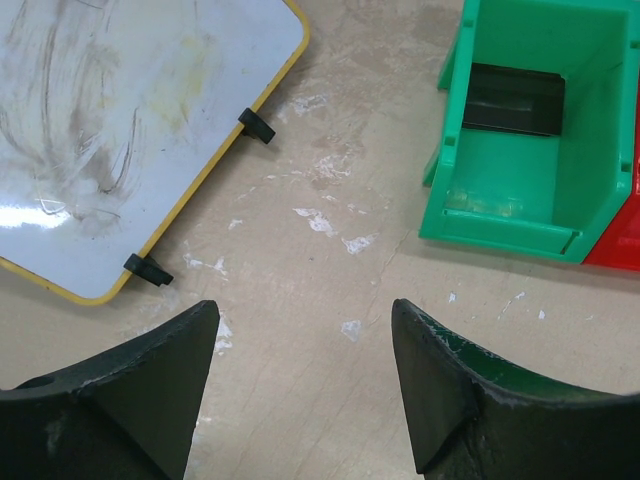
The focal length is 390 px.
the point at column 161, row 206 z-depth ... 12.2 in.
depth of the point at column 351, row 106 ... 13.7 in.
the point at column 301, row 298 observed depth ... 12.7 in.
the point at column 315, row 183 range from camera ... 13.3 in.
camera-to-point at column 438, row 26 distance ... 14.1 in.
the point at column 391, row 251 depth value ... 12.7 in.
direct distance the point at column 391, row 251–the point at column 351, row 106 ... 5.3 in.
